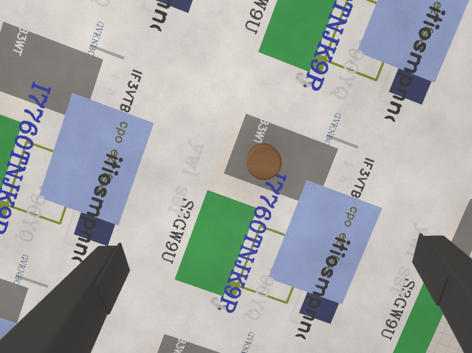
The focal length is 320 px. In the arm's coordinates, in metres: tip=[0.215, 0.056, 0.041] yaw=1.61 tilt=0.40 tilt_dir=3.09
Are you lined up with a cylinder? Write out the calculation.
Cylinder: at (264, 161)
Spot straight below the gripper: (260, 185)
Offset right in the image ≈ 0.003 m
Offset up in the image ≈ 0.021 m
Image right, in the arm's axes = (cos(yaw), sin(yaw)) = (cos(1.61), sin(1.61)) = (-0.039, 0.999)
Image up, in the arm's axes = (-sin(yaw), cos(yaw)) = (-0.999, -0.039)
Move = offset right · image right + offset up · image up = 0.003 · (-0.039, 0.999) + 0.021 · (-0.999, -0.039) = (-0.021, 0.002) m
New position = tip + move = (0.215, 0.056) + (-0.021, 0.002) = (0.194, 0.058) m
Distance to move = √((-0.021)² + 0.002²) = 0.021 m
Lined up (within 0.02 m)? 0.021 ≥ 0.02, so no
